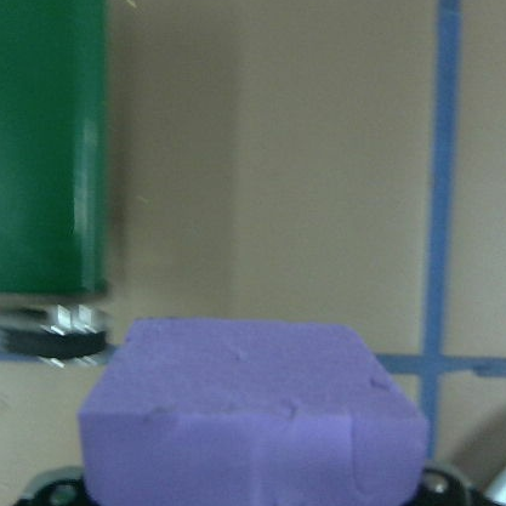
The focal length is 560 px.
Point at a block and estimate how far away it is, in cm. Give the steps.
Location: (253, 415)
Edge pixels: (79, 418), (424, 418)
Size in the image = 424 - 79 = 345 px
True size ~ 6.5 cm
Depth = focal length * true size / size in the image = 560 * 6.5 / 345 = 10.6 cm
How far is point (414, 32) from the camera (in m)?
0.25
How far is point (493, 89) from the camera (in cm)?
25.2
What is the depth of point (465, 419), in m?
0.27
